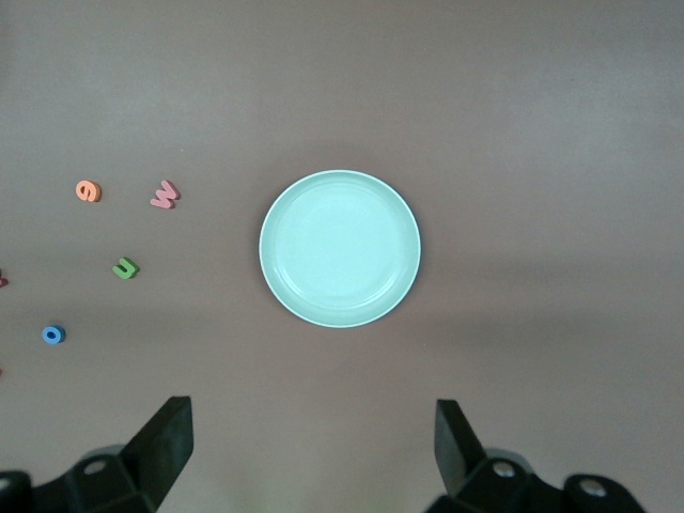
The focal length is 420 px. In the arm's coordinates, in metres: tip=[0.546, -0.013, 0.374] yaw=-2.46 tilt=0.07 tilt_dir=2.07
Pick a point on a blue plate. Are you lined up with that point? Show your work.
Blue plate: pixel (340, 237)
Going straight down, the gripper lands at: (337, 250)
Error right in the image ~ 0.005 m
Error up in the image ~ 0.017 m
Image right, in the arm's axes = (cos(yaw), sin(yaw)) = (cos(-2.46), sin(-2.46)) = (-0.777, -0.630)
Image up, in the arm's axes = (-sin(yaw), cos(yaw)) = (0.630, -0.777)
Move = error right * image right + error up * image up = 0.005 * (-0.777, -0.630) + 0.017 * (0.630, -0.777) = (0.007, -0.016) m
New position = tip + move = (0.546, -0.013) + (0.007, -0.016) = (0.553, -0.029) m
Length of the move = sqrt(0.007**2 + (-0.016)**2) = 0.017 m
Lined up (within 0.02 m)? 0.017 < 0.02, so yes
